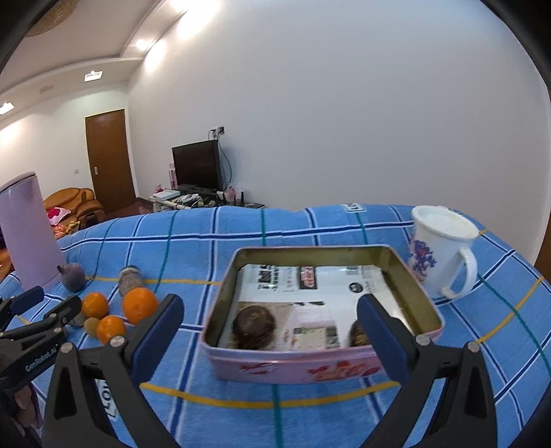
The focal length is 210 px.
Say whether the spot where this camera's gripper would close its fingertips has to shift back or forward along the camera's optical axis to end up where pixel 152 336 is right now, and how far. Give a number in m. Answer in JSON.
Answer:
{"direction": "back", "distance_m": 0.061}

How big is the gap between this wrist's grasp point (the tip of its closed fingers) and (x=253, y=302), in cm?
11.4

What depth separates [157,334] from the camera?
7.2cm

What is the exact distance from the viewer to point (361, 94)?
0.90m

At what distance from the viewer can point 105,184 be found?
10.506 ft

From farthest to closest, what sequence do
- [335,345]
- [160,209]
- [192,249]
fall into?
[160,209] > [192,249] > [335,345]

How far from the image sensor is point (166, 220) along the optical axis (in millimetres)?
337

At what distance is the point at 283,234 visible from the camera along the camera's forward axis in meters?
0.31

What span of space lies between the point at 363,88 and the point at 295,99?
1.512ft

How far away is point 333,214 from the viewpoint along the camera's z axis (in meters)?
0.32

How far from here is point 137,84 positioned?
8.210 ft

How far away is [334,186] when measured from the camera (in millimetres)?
1243

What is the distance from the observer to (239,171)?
66.79 inches

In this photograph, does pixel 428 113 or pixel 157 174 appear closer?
pixel 428 113

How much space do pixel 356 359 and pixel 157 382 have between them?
165 millimetres

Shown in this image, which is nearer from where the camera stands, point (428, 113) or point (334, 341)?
point (334, 341)

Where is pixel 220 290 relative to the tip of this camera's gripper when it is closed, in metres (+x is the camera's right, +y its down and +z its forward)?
(-0.046, 0.014, 0.058)

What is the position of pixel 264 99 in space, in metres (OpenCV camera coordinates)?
(-0.030, -0.981, 1.287)

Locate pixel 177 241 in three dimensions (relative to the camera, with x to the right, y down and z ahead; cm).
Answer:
(-14.5, 0.9, 31.5)

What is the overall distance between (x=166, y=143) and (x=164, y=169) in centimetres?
40.2

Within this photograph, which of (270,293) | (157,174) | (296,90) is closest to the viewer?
(270,293)

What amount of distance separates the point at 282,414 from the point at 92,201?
3930 mm

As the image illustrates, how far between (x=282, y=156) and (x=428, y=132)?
3.175ft

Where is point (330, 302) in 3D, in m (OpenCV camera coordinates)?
(0.069, 0.075, 0.225)

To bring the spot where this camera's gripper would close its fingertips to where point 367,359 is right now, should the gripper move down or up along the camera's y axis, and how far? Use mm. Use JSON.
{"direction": "down", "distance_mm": 53}

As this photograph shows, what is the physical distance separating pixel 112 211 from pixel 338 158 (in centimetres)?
430.3

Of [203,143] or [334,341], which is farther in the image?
[203,143]
